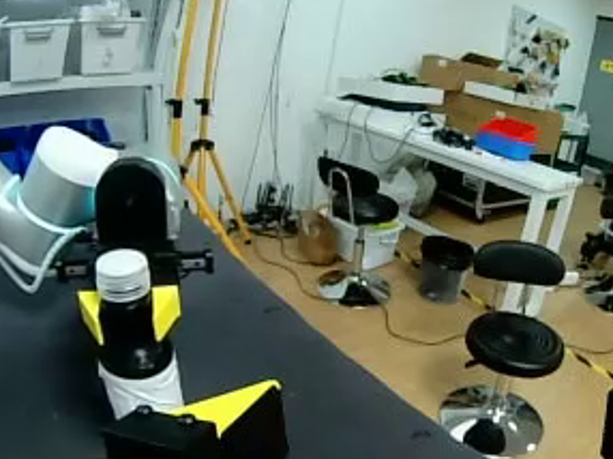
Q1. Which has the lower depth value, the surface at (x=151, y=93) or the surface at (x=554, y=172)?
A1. The surface at (x=554, y=172)

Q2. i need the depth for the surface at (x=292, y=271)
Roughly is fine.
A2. 2.4m

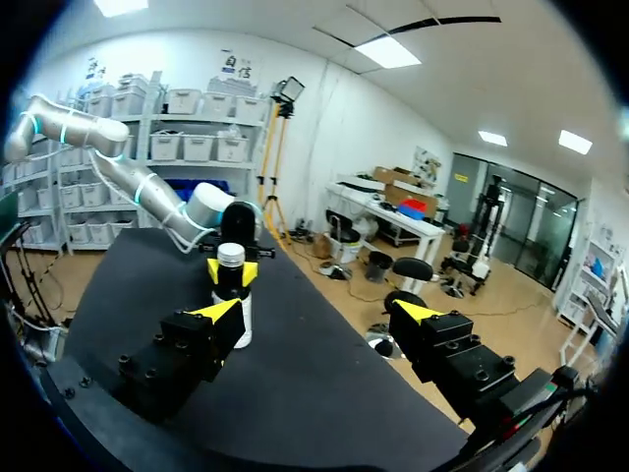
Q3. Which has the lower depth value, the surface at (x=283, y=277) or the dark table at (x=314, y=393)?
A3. The dark table at (x=314, y=393)

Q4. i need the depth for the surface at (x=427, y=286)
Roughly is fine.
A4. 2.2m

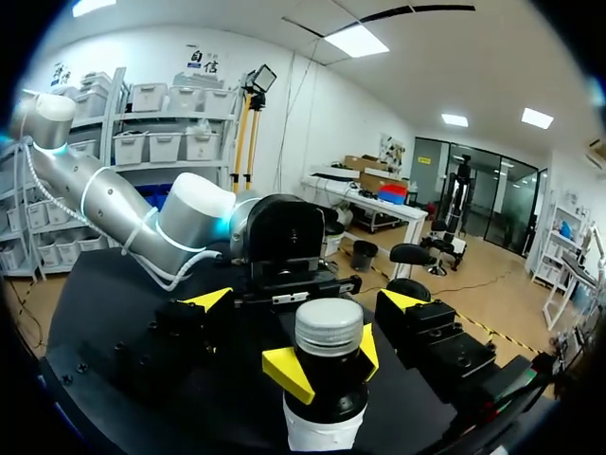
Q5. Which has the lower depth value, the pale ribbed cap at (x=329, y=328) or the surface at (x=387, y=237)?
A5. The pale ribbed cap at (x=329, y=328)

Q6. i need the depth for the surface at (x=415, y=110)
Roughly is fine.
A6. 3.4m

